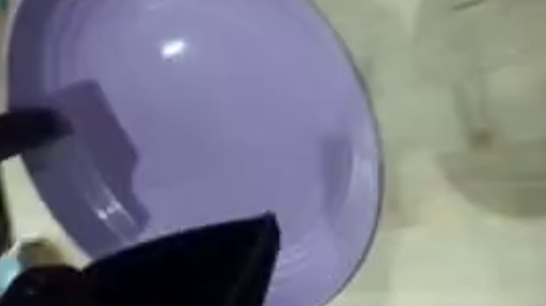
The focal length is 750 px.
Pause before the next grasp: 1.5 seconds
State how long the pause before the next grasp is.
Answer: The pause before the next grasp is 1.5 seconds.
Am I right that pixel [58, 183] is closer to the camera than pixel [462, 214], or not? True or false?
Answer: true
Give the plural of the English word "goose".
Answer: The plural of "goose" is "geese".
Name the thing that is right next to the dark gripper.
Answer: A purple plate
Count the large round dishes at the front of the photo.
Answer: Just one
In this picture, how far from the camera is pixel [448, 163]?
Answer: approx. 49.0 centimeters
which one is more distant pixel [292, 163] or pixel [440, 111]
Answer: pixel [440, 111]
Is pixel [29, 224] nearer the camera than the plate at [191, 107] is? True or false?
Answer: false
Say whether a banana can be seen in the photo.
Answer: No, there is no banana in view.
